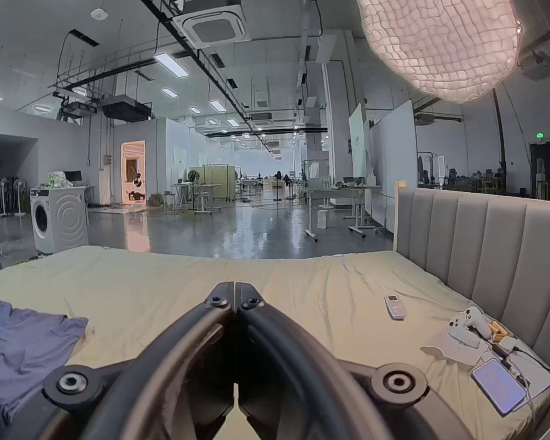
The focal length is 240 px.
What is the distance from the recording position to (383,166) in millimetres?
3645

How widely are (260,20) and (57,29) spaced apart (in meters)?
5.71

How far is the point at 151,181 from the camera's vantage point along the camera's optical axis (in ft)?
22.32

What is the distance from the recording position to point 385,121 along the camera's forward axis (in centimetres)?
328.0

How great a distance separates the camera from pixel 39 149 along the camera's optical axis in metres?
4.34

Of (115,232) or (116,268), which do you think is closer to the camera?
(116,268)

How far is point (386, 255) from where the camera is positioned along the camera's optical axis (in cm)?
120.4

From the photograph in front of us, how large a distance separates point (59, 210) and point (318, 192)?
11.166 feet

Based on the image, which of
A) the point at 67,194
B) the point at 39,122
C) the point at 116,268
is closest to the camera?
the point at 116,268

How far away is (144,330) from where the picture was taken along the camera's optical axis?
1.885ft

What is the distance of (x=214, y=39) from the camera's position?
3.02m

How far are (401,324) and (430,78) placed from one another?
1.15m

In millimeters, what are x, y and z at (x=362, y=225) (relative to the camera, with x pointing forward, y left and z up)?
(3887, -1473, -121)

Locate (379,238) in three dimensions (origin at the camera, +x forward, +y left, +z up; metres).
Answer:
(3.310, -1.528, -0.301)

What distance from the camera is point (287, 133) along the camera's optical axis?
24.611 feet

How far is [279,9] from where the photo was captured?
4.34 metres

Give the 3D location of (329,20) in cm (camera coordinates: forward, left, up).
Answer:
(487.8, -178.6, 532.2)

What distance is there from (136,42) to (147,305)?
23.864ft

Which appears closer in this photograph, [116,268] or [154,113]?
[116,268]

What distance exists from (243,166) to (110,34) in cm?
589.9

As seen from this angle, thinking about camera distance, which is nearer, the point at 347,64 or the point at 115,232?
the point at 115,232

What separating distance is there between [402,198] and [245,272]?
0.88 m

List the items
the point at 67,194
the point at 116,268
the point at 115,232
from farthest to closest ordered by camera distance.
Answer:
1. the point at 115,232
2. the point at 67,194
3. the point at 116,268
